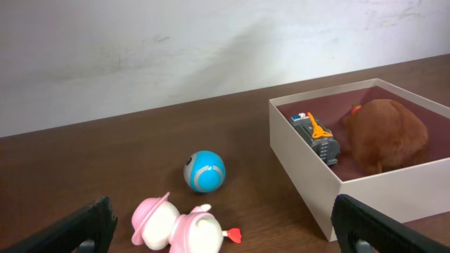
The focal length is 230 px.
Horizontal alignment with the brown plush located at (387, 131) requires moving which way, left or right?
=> right
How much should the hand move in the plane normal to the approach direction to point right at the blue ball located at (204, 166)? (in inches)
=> left: 1.1, down: 4.3
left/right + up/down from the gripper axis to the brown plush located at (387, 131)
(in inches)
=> right: 8.4, down: 2.5
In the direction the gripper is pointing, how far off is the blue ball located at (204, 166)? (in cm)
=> 18.1
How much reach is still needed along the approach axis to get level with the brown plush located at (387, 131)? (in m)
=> 0.195
